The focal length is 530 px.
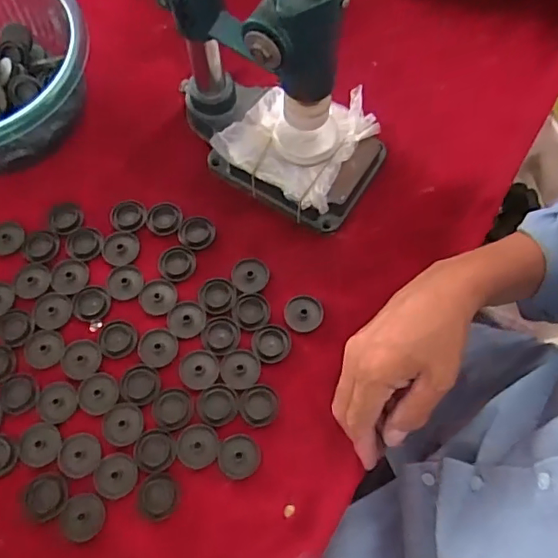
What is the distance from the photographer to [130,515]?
0.41m

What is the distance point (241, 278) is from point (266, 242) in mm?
43

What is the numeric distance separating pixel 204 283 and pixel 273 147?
0.14 meters

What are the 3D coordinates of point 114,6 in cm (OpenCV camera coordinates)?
(-19.3, -32.0, 62.0)

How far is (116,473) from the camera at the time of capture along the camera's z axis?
1.363 feet

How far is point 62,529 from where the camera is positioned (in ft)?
1.32

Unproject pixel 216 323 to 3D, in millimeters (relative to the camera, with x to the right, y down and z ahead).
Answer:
(-55, 39, 461)

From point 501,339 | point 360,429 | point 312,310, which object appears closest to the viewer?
point 360,429

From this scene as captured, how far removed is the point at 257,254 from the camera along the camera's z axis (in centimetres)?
48.8

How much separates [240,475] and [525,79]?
51.1cm

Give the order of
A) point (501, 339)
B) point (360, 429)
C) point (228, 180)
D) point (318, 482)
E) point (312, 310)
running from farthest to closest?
point (501, 339) → point (228, 180) → point (312, 310) → point (318, 482) → point (360, 429)

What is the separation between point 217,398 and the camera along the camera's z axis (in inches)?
17.15

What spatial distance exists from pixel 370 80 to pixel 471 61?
121 mm

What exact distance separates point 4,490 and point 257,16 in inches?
15.83

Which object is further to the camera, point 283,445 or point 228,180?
point 228,180

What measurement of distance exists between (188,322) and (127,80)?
0.30 meters

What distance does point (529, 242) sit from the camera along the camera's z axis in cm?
40.9

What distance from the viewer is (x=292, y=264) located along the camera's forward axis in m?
0.48

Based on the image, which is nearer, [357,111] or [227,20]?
[227,20]

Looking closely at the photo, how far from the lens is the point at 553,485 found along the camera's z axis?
32.2 centimetres

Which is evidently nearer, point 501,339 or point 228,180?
point 228,180

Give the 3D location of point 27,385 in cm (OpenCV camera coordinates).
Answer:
(-20.9, 8.9, 43.9)

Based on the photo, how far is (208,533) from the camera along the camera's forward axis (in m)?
0.40
